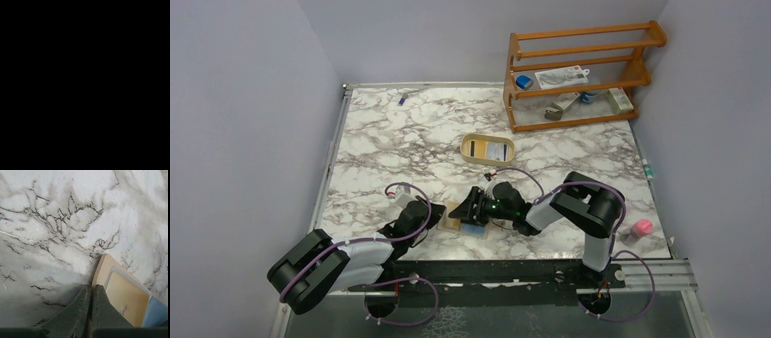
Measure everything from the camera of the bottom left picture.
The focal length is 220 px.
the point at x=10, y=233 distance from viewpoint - 11.3cm
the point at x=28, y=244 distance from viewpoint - 12.0cm
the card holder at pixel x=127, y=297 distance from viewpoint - 17.5cm
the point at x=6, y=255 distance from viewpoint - 11.2cm
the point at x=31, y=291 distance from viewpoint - 12.4cm
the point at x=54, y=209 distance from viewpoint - 12.9cm
